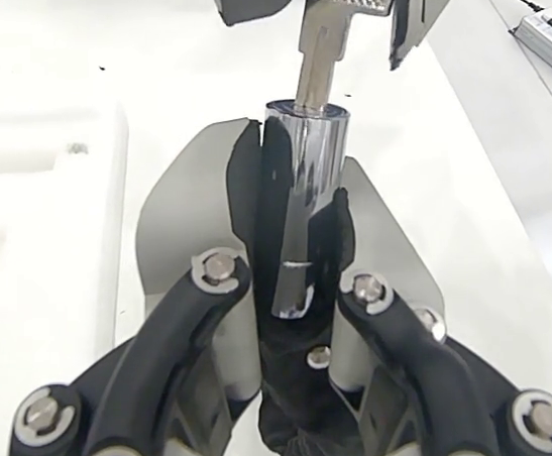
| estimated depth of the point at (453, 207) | 41.9 centimeters |
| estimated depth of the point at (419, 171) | 43.7 centimeters |
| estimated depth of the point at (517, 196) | 118.3 centimeters |
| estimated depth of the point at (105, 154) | 40.0 centimeters |
